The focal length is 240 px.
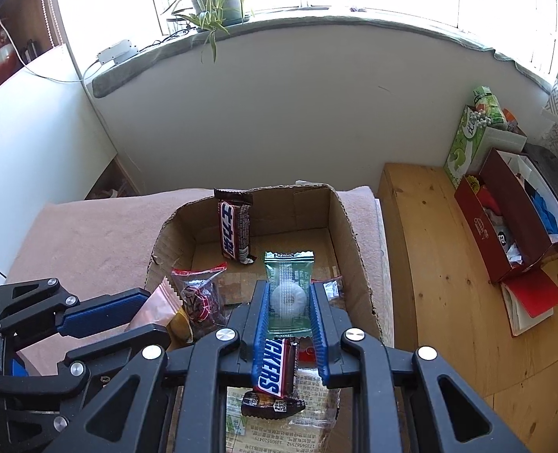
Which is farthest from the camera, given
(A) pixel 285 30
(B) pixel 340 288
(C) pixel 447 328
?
(A) pixel 285 30

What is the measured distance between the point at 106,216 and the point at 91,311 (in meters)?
0.330

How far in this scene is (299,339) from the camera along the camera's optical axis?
15.9 cm

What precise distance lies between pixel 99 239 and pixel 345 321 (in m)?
0.389

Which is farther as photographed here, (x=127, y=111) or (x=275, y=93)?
(x=127, y=111)

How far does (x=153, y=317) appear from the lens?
99mm

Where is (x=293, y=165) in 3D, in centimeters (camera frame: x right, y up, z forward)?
(4.6, 19.1, 74.3)

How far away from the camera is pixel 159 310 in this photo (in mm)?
100

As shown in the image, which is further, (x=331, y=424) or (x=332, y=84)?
(x=332, y=84)

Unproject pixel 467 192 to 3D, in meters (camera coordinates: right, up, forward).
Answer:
(0.506, 0.092, 0.499)

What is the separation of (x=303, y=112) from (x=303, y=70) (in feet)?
0.401

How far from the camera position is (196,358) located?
6.4 centimetres

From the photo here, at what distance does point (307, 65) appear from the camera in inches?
19.05

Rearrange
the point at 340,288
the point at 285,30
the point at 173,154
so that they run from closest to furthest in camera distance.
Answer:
the point at 340,288
the point at 285,30
the point at 173,154

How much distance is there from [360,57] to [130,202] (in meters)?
0.577

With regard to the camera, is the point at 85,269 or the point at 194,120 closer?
the point at 85,269

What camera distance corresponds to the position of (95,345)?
0.236 ft

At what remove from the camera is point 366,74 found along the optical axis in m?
0.479

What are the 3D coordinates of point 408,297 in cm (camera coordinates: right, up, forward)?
(28.4, -15.7, 46.2)

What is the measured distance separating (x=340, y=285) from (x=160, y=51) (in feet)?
2.241

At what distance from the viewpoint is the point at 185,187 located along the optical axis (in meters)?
0.864

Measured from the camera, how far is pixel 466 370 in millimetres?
308
